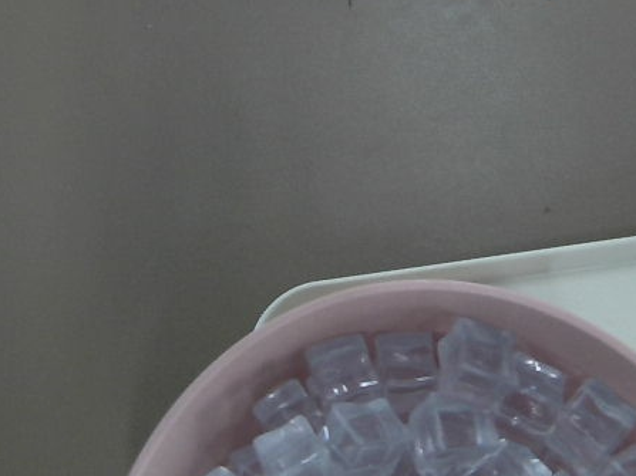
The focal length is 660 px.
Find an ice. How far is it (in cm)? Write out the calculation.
Pixel: (595, 419)
Edges: (561, 462), (616, 395)
Apparent size = sqrt((616 - 561)**2 + (462 - 395)**2) = 87 px
Actual size ~ 3.0 cm
Depth = focal length * actual size / apparent size = 660 * 3.0 / 87 = 22.8 cm
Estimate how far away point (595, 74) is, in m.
0.344
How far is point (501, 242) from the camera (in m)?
0.318
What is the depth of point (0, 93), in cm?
37.6
